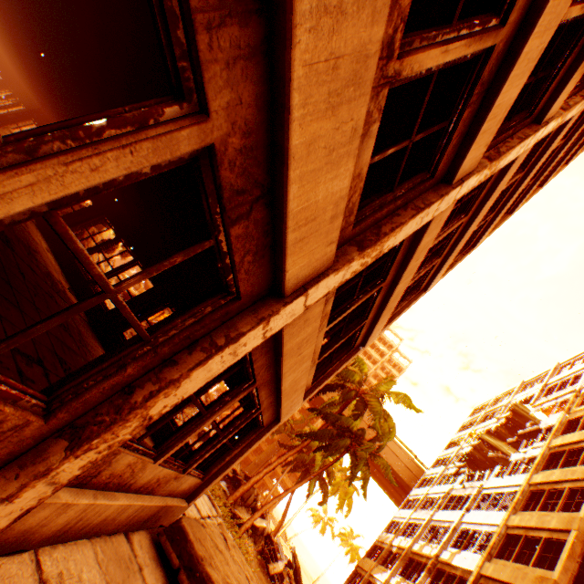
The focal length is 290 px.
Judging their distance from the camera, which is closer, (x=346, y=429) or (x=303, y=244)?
(x=303, y=244)

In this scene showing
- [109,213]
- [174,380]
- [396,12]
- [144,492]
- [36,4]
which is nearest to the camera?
[396,12]

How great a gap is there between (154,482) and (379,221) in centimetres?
461

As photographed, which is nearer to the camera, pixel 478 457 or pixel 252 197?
pixel 252 197

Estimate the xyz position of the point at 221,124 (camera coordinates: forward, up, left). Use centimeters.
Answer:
(143, 82, 35)

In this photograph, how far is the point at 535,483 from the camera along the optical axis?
679 inches

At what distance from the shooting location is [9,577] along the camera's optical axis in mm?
2090

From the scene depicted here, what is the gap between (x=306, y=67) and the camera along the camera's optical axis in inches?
54.9

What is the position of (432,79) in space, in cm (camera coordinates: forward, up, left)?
(252, 183, -121)

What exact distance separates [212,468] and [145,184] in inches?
238

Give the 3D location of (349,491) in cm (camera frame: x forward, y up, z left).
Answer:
(4078, -2785, -797)

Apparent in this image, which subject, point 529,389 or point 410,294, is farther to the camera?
point 529,389

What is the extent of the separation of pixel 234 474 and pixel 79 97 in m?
21.9

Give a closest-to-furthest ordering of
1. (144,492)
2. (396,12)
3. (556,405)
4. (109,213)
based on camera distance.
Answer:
(396,12)
(144,492)
(109,213)
(556,405)

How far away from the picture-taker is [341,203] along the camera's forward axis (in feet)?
7.88

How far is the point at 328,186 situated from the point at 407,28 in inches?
128

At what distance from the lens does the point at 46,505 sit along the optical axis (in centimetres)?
233

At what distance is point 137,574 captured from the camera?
3.47m

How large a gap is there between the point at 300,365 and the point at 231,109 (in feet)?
13.1

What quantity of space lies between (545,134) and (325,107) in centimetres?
669

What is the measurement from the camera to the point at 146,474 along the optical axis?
3.67 m

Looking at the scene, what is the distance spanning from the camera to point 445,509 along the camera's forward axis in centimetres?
2422

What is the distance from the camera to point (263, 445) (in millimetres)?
59000
